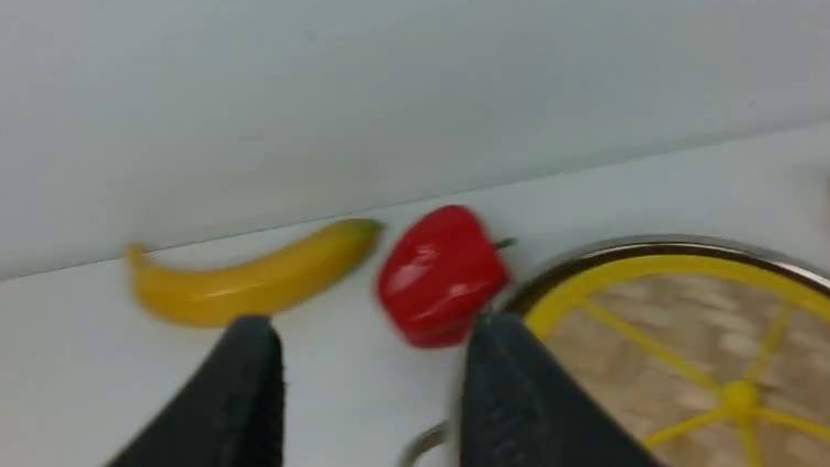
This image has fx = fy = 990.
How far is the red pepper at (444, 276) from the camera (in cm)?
62.1
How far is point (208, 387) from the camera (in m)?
0.095
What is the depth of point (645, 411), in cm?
48.4
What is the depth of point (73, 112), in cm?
63.1
